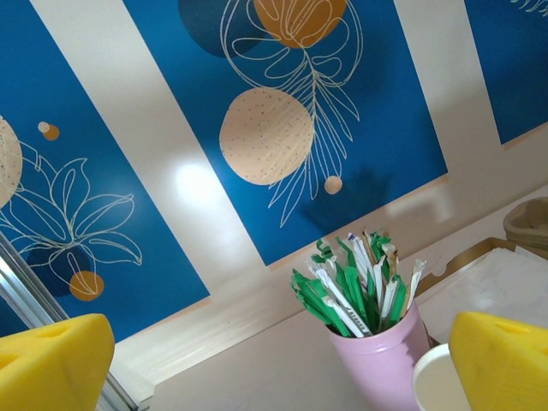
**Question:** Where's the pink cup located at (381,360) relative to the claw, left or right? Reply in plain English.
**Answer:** Relative to my fingers, the pink cup located at (381,360) is on my right.

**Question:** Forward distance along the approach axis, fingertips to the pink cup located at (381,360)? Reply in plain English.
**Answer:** Only counting the approach direction, the pink cup located at (381,360) is forward of the fingertip plane by 183 mm.

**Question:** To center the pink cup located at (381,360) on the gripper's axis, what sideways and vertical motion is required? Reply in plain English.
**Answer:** The alignment correction needed for the pink cup located at (381,360) in the gripper's frame is 112 mm right and 233 mm down.

